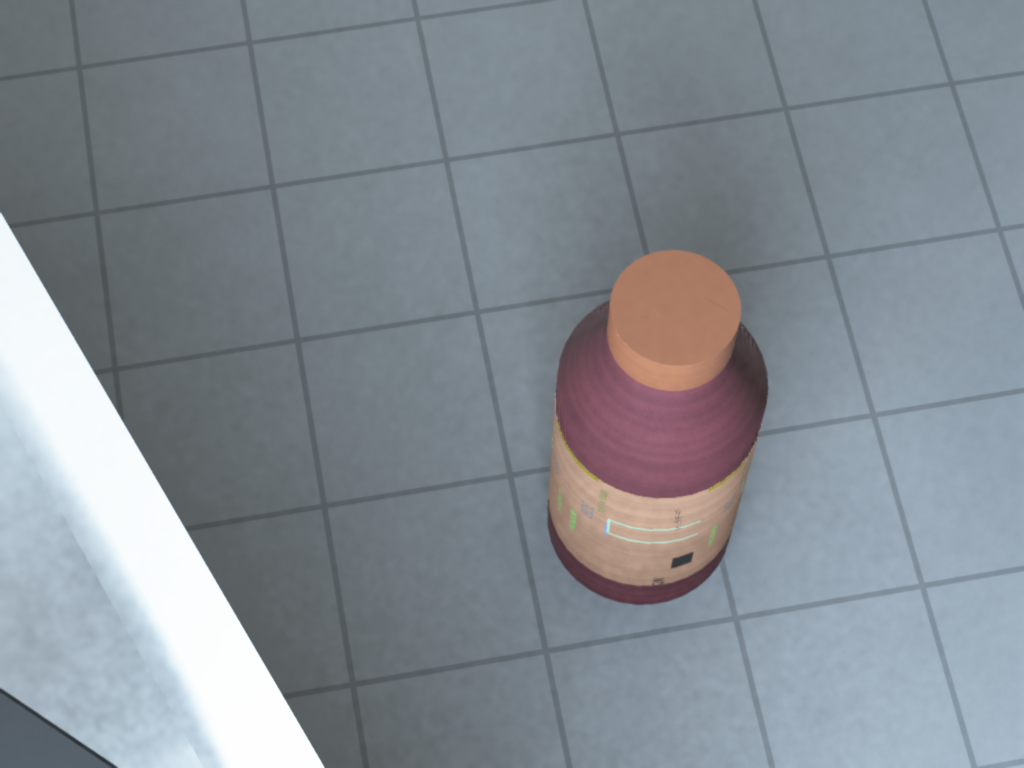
real distance the point at (837, 105) to the bottle at (654, 431) - 198 mm
range to the point at (703, 382) - 501 mm
more distant of the point at (626, 601) / the bottle at (654, 431) - the point at (626, 601)
the point at (277, 614) → the point at (719, 40) length - 231 mm
the point at (434, 660) distance from viewpoint - 589 mm
the point at (277, 614) distance to camera - 594 mm
larger camera distance the point at (719, 40) or the point at (620, 554) - the point at (719, 40)
